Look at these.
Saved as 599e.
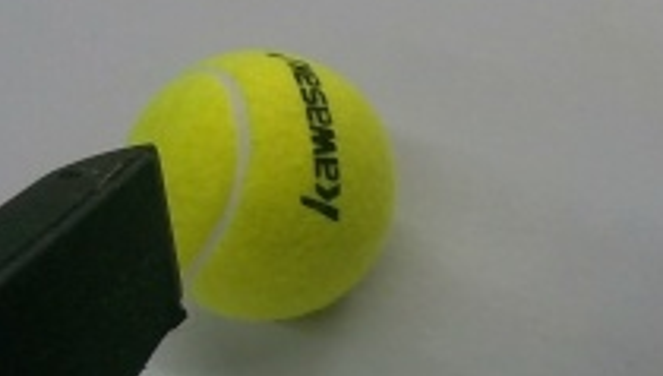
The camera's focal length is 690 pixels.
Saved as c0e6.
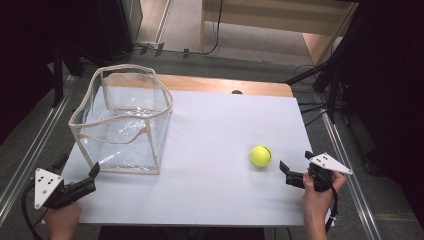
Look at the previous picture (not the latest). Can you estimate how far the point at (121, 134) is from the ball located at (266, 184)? Straight line: 11.8 cm.
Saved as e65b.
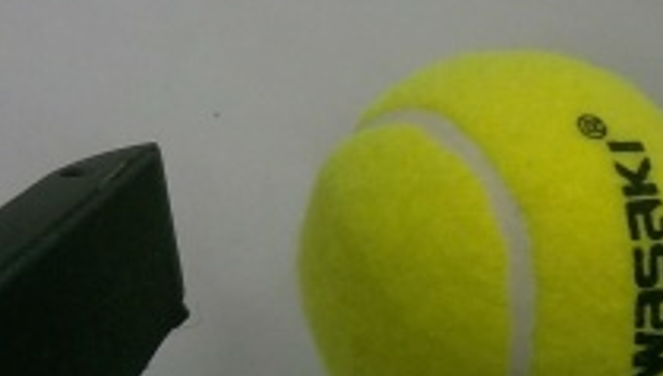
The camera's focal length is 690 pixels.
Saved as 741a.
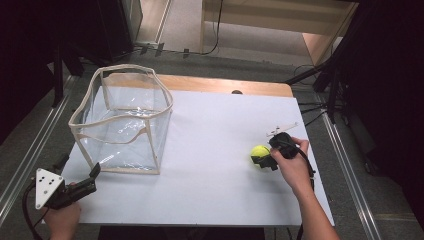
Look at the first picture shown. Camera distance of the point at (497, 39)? Estimated at 26.1 cm.
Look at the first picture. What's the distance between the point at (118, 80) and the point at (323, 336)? About 13.9 cm apart.
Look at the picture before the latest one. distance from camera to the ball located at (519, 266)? 7.8 cm from the camera.
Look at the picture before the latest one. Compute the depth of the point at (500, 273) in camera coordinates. That's 7.8 cm.
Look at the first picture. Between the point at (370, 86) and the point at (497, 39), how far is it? Roughly 5.5 cm.
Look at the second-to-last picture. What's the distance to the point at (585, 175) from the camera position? Somewhere near 7.9 cm.
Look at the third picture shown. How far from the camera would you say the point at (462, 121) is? 8.5 cm or so.
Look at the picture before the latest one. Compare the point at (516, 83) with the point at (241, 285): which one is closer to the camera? The point at (516, 83), by the look of it.
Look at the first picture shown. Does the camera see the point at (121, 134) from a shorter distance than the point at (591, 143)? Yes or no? no
